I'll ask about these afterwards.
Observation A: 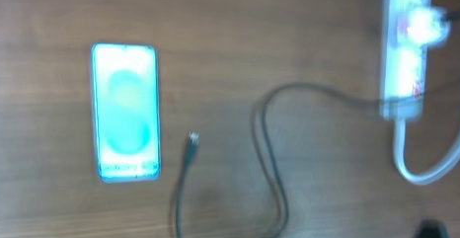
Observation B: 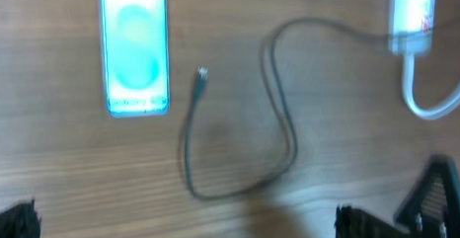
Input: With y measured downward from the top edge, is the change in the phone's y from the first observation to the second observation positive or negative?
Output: negative
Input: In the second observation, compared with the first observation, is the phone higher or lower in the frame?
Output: higher
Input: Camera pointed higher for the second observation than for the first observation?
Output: no
